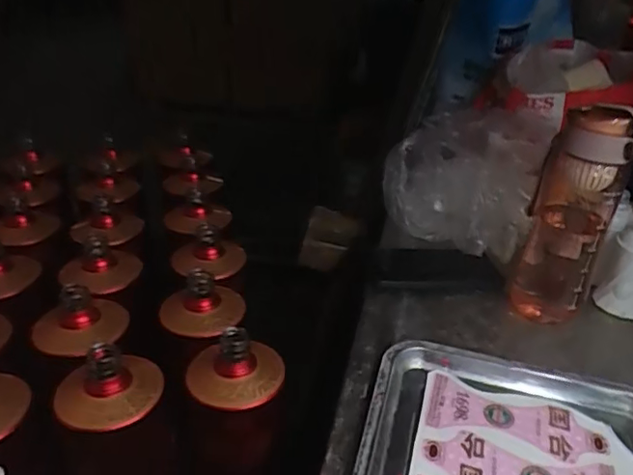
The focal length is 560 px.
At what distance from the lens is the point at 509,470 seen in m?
0.433

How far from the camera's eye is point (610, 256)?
62.6 centimetres

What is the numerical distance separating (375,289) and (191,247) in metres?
0.217

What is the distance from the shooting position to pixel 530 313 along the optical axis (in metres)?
0.644

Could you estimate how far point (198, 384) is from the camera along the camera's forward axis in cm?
45.8

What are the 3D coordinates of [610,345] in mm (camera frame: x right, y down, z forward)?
(317, 116, 590)

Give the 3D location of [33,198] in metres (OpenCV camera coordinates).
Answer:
(-0.363, -0.050, 0.741)

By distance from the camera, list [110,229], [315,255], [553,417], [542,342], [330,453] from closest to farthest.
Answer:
[330,453] < [553,417] < [542,342] < [110,229] < [315,255]

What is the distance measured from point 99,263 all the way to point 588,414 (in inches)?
19.65

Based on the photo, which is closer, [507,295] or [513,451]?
[513,451]

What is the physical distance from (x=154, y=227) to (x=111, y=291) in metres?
0.157

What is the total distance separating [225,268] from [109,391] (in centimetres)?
20.2

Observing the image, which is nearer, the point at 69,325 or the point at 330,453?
the point at 330,453

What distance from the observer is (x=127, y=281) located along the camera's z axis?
23.68 inches

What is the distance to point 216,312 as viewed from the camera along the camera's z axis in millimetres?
542

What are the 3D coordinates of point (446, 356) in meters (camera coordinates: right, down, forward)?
(0.124, 0.114, 0.530)

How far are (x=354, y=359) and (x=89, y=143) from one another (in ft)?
2.107

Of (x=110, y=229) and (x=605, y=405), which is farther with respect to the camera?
(x=110, y=229)

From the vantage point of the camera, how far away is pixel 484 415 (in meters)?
0.481

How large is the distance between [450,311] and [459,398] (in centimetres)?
11.9

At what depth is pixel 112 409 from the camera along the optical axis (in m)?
0.431

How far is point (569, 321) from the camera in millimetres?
624

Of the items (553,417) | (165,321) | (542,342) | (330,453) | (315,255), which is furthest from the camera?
(315,255)
